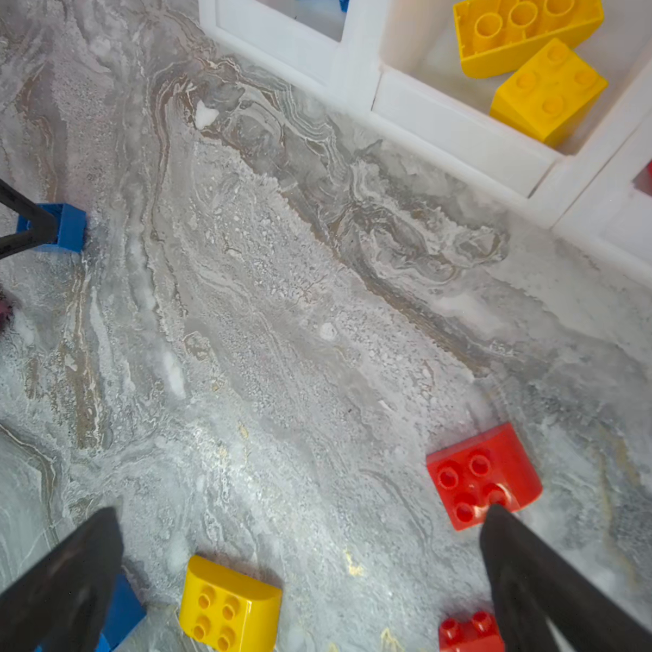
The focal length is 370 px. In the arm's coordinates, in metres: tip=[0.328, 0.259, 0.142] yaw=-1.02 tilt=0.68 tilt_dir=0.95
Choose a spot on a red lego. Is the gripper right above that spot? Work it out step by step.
Red lego: pixel (481, 477)
Going straight down, the gripper lands at: (359, 441)
Gap right in the image ≈ 0.061 m
Gap up in the image ≈ -0.011 m
Image right, in the arm's axes = (cos(yaw), sin(yaw)) = (cos(-1.02), sin(-1.02)) = (0.523, -0.852)
Image up, in the arm's axes = (-sin(yaw), cos(yaw)) = (0.852, 0.523)
Move = gap right * image right + gap up * image up = 0.061 * (0.523, -0.852) + (-0.011) * (0.852, 0.523) = (0.023, -0.058) m
New position = tip + move = (0.328, 0.259) + (0.023, -0.058) = (0.351, 0.201) m
Length of the move = sqrt(0.023^2 + (-0.058)^2) = 0.062 m
Lined up (within 0.02 m)? 0.062 >= 0.02, so no
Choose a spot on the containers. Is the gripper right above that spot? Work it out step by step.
Containers: pixel (462, 135)
Going straight down, the gripper lands at: (359, 441)
Gap right in the image ≈ 0.060 m
Gap up in the image ≈ 0.142 m
Image right, in the arm's axes = (cos(yaw), sin(yaw)) = (cos(-1.02), sin(-1.02)) = (0.523, -0.852)
Image up, in the arm's axes = (-sin(yaw), cos(yaw)) = (0.852, 0.523)
Move = gap right * image right + gap up * image up = 0.060 * (0.523, -0.852) + 0.142 * (0.852, 0.523) = (0.152, 0.023) m
New position = tip + move = (0.328, 0.259) + (0.152, 0.023) = (0.480, 0.282) m
Length of the move = sqrt(0.152^2 + 0.023^2) = 0.154 m
Lined up (within 0.02 m)? 0.154 >= 0.02, so no
